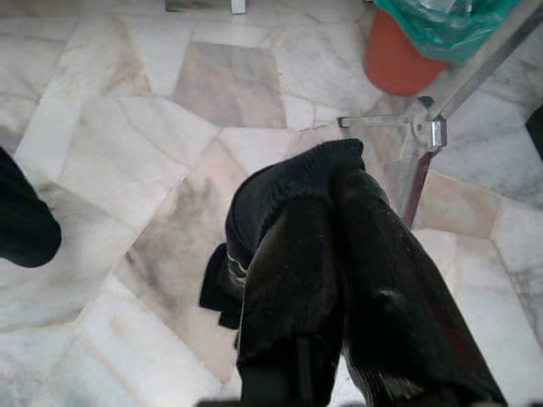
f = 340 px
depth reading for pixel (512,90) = 90.4 centimetres
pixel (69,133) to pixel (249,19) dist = 55.2 centimetres
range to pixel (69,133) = 80.7 centimetres
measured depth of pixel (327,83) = 88.4 centimetres
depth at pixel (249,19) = 94.4 centimetres
